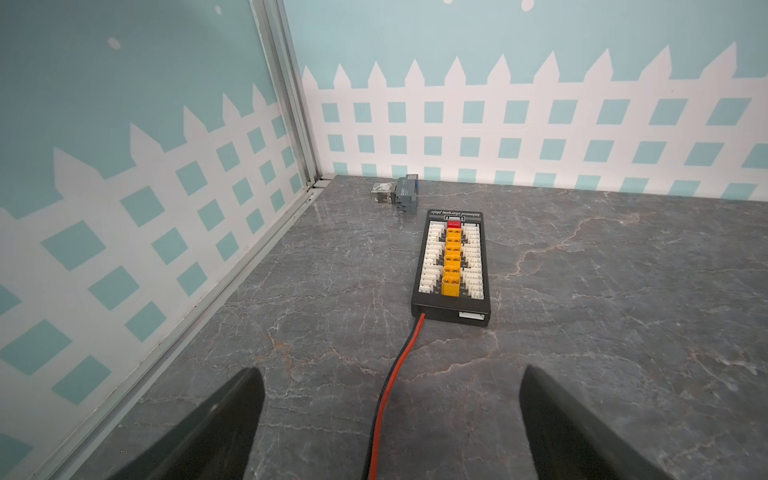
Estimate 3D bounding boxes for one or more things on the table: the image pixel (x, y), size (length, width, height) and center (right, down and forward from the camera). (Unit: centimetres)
black parallel charging board: [451, 284]; [13.7, 6.5, 2.7]; [7.1, 1.8, 27.8] cm

